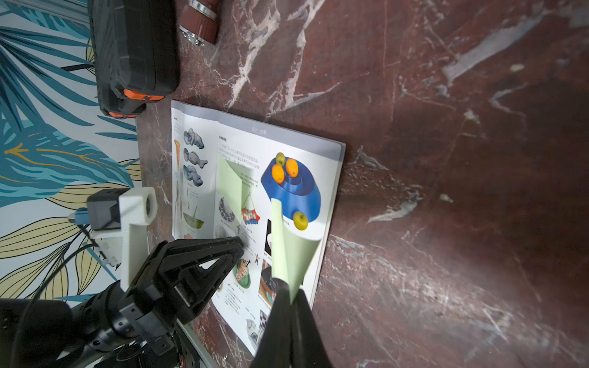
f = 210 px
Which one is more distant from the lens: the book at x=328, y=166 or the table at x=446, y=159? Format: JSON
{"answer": "book"}

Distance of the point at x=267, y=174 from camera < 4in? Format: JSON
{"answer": false}

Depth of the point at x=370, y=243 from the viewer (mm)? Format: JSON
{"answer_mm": 143}

